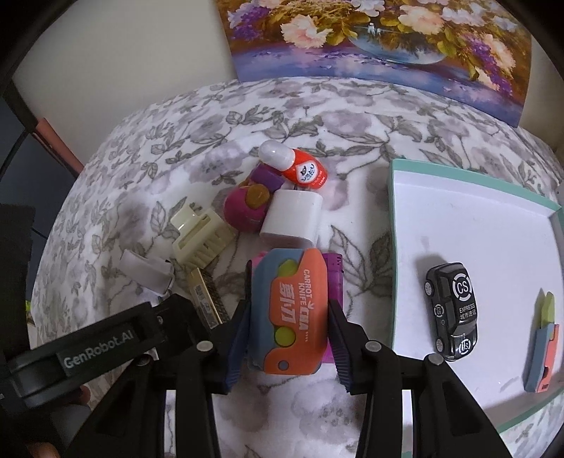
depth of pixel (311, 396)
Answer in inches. Approximately 5.1 in
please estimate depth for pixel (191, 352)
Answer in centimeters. Approximately 7.1 cm
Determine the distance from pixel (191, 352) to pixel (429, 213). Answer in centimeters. Approximately 20.1 cm
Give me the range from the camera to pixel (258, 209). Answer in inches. Approximately 6.6 in
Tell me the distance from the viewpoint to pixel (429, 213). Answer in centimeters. Approximately 16.1 cm
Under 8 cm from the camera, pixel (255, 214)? Nope
